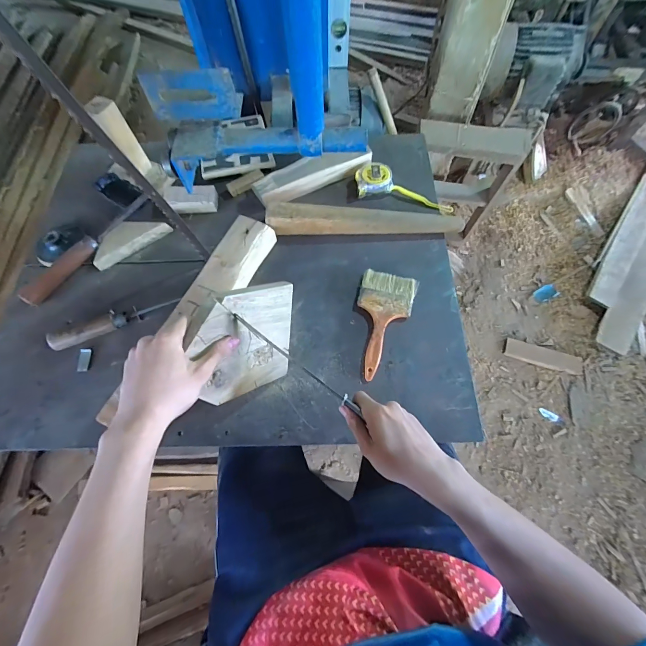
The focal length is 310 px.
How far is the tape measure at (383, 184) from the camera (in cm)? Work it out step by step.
Edges: (357, 190), (453, 208)
Actual size across the line of sight ≈ 19.6 cm
Apparent size = √((453 - 357)² + (208 - 190)²) = 98 px
Distance from the camera = focal length · actual size / apparent size = 310 · 19.6 / 98 = 62.0 cm
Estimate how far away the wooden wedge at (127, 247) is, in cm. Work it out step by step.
Edges: (93, 265), (166, 223)
Actual size across the line of sight ≈ 15.6 cm
Apparent size = √((166 - 93)² + (265 - 223)²) = 84 px
Distance from the camera = focal length · actual size / apparent size = 310 · 15.6 / 84 = 57.6 cm
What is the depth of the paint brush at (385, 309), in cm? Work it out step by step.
Edges: (393, 275), (366, 382)
Actual size across the line of sight ≈ 18.3 cm
Apparent size = √((393 - 366)² + (382 - 275)²) = 110 px
Distance from the camera = focal length · actual size / apparent size = 310 · 18.3 / 110 = 51.6 cm
